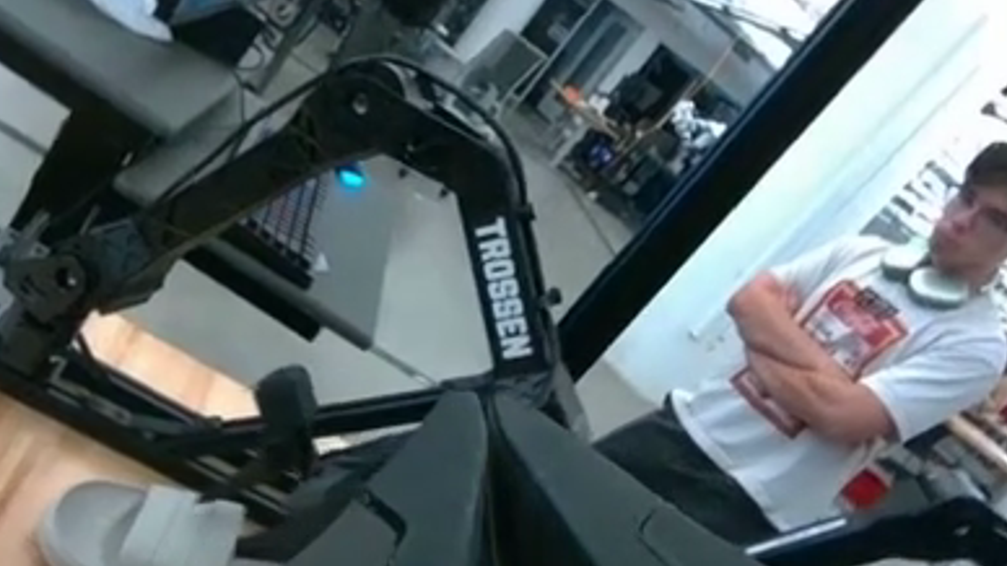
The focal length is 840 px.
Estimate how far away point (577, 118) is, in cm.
512.5
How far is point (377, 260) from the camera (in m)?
1.226
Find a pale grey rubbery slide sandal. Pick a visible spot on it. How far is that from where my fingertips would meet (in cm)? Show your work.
Where the fingertips would meet: pixel (487, 430), depth ≈ 11.0 cm
Pale grey rubbery slide sandal: pixel (133, 538), depth ≈ 60.8 cm
Forward = object depth - fingertip depth = 60.8 - 11.0 = 49.8 cm
Right of the fingertips ≈ -21.0 cm
Down from the fingertips ≈ 16.6 cm
Straight-line distance = sqrt(forward^2 + right^2 + down^2) = sqrt(49.8^2 + (-21.0)^2 + 16.6^2) = 56.5 cm
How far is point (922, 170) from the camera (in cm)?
373.1
